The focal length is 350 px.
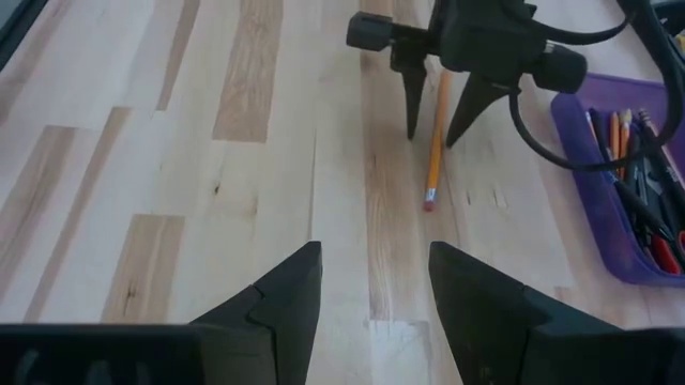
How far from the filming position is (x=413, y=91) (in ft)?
0.999

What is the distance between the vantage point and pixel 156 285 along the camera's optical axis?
0.236 metres

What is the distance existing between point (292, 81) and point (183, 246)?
18.9 centimetres

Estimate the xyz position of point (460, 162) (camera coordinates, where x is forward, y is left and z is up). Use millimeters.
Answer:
(328, -110, 32)

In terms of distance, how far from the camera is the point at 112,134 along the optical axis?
0.941 feet

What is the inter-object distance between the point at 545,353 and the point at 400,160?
0.884ft

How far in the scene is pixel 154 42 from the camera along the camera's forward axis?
0.343m

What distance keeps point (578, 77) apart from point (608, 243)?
14.0 centimetres

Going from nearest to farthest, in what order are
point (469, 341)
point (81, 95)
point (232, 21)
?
point (469, 341)
point (81, 95)
point (232, 21)

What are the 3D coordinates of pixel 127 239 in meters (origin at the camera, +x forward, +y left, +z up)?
(0.248, 0.155, -0.031)

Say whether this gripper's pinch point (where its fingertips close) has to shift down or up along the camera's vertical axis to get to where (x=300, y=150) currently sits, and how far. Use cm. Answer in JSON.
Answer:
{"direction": "up", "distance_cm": 5.8}

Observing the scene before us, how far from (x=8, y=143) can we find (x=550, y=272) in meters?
0.445

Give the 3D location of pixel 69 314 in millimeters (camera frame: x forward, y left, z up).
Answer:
(219, 175, -76)

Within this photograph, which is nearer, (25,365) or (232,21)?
(25,365)

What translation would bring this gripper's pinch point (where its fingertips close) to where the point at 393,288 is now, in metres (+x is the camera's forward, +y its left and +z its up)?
(0.151, -0.026, -0.051)

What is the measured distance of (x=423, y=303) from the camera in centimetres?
25.8

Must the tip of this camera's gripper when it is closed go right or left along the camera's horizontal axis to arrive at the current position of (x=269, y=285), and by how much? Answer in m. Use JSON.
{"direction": "left", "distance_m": 0.027}

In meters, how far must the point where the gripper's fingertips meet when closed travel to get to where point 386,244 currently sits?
0.170

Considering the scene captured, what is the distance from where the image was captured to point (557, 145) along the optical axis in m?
0.357

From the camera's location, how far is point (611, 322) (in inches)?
10.75

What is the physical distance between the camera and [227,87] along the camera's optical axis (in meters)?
0.329

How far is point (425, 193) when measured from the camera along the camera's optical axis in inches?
12.01

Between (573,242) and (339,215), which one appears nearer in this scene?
(339,215)

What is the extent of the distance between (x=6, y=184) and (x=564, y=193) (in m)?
0.464

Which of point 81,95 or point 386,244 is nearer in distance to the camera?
point 386,244

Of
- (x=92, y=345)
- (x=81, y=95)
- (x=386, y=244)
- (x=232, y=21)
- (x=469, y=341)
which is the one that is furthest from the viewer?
(x=232, y=21)

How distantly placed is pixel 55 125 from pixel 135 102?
0.205 feet
